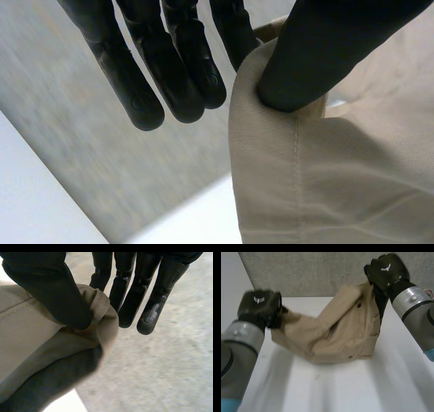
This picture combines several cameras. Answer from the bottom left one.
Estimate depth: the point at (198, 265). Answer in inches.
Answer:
It's 24.4 in away.
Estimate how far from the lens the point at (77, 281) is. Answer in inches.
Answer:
30.4 in from the camera.
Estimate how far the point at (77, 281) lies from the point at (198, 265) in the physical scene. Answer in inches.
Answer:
Just about 24.6 in.
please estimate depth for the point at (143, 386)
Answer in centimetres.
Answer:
57.2 cm from the camera.
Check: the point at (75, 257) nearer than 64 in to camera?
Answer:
Yes
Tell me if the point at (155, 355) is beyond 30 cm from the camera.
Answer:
Yes
